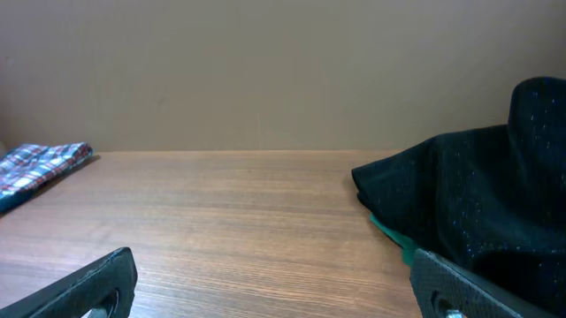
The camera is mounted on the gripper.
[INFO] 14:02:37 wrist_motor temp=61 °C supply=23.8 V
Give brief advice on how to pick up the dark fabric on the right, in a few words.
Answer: Pinch a fold and lift gently
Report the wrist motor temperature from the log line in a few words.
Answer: 61 °C
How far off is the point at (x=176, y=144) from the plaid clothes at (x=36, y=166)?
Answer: 29.6 centimetres
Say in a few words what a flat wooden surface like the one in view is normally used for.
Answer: Putting things on
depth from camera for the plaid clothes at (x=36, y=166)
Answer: 62.4 centimetres
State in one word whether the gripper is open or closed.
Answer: Open
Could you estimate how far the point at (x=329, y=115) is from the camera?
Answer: 59.3 centimetres
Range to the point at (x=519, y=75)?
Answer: 48.5 centimetres
